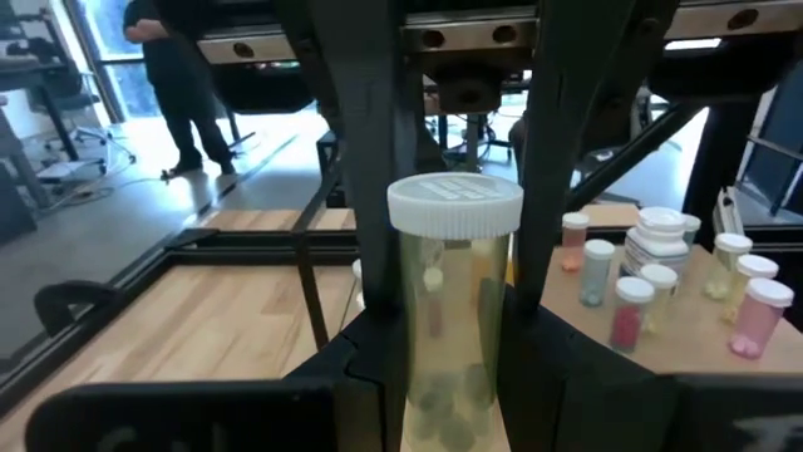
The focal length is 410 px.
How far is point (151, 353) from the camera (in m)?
0.440
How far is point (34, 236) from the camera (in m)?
2.703
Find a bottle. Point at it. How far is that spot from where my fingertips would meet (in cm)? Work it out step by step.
Where the fingertips would meet: pixel (443, 301), depth ≈ 11.0 cm
Bottle: pixel (597, 250), depth ≈ 37.0 cm
Ahead = object depth - fingertip depth = 37.0 - 11.0 = 26.0 cm
Right of the fingertips ≈ 16.5 cm
Down from the fingertips ≈ 0.0 cm
Straight-line distance = sqrt(ahead^2 + right^2 + down^2) = sqrt(26.0^2 + 16.5^2 + 0.0^2) = 30.8 cm
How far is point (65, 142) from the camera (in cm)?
359.5
